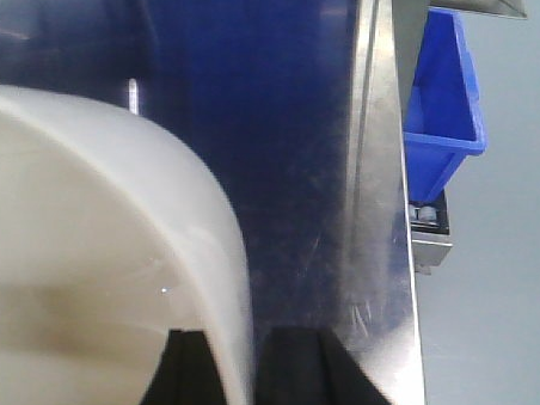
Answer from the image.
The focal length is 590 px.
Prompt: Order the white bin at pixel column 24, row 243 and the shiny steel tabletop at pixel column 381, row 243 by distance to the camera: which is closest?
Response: That's the white bin.

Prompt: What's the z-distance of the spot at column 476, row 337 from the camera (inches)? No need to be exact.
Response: Around 47 inches.

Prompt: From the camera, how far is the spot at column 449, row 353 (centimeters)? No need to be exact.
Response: 118 centimeters, roughly.

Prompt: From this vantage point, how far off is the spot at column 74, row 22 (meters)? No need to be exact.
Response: I'd estimate 0.50 meters.

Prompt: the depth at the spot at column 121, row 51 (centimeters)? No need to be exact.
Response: Its depth is about 47 centimeters.

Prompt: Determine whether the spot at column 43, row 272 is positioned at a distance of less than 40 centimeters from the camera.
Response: Yes.

